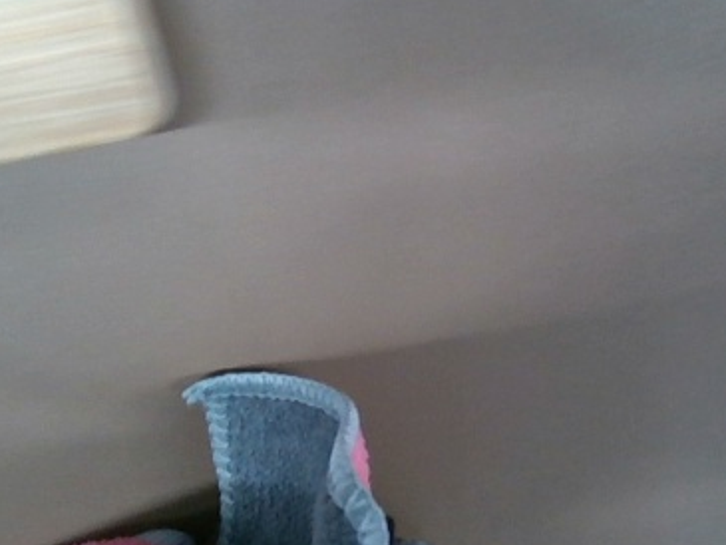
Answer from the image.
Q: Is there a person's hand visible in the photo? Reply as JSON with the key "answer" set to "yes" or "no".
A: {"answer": "no"}
Q: Depth-wise, which is further back, pixel (152, 98) or pixel (233, 368)?
A: Pixel (233, 368).
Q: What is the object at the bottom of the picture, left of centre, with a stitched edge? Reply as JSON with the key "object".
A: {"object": "grey cloth"}
Q: Could you estimate how far the cloth @ (279, 490) is from the camera? [cm]
A: 18.0 cm.
Q: For this image, determine the depth of pixel (26, 514). [cm]
A: 19.4 cm.
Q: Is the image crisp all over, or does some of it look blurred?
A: Some of it looks blurred
